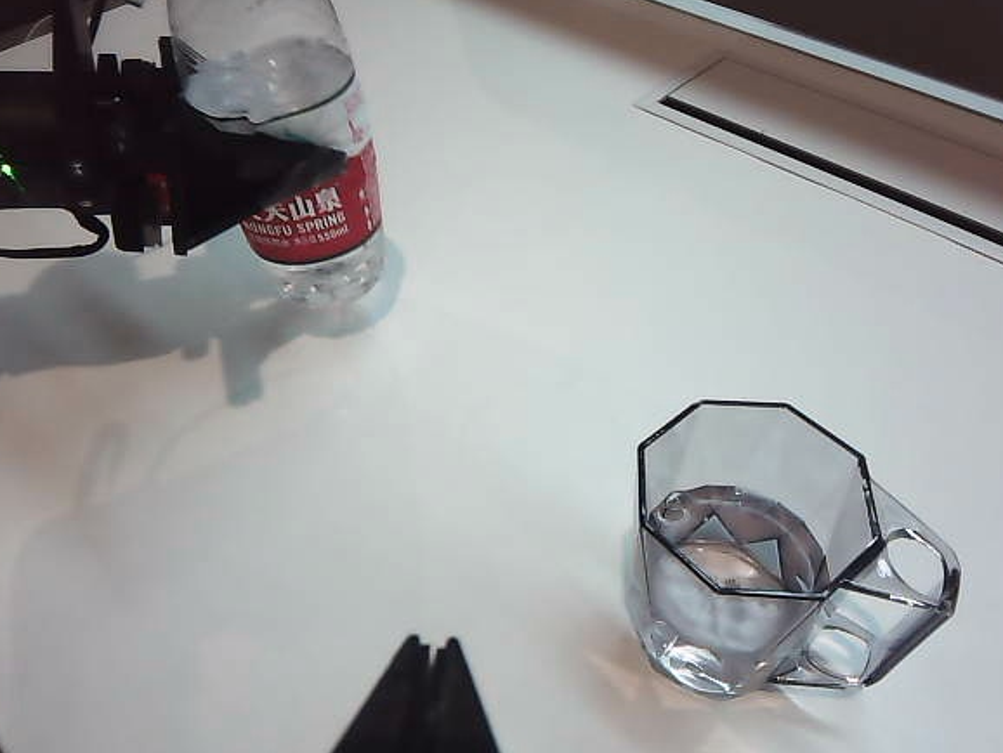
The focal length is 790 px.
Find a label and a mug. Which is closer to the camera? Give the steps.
Label: at (332, 216), depth ≈ 38.8 cm
Mug: at (783, 571), depth ≈ 33.1 cm
Compare the depths: 33.1 < 38.8
Closer to the camera: mug
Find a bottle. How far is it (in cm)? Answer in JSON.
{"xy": [259, 39], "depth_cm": 30.8}
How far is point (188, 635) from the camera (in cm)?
34.9
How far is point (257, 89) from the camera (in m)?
0.318
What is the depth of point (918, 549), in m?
0.269
